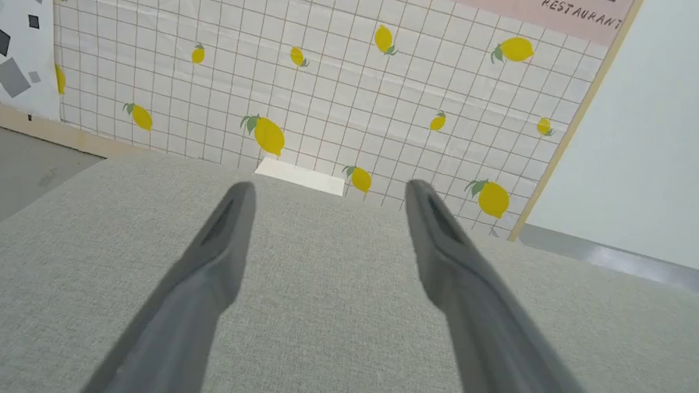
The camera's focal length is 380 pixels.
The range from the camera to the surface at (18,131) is 96.6cm.
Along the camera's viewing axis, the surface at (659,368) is 34.3cm out.
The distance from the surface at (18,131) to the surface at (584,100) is 144.5cm.
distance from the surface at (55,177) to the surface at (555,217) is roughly 138.8cm
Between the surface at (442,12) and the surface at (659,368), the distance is 70.1cm.
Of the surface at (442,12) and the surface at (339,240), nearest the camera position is the surface at (339,240).
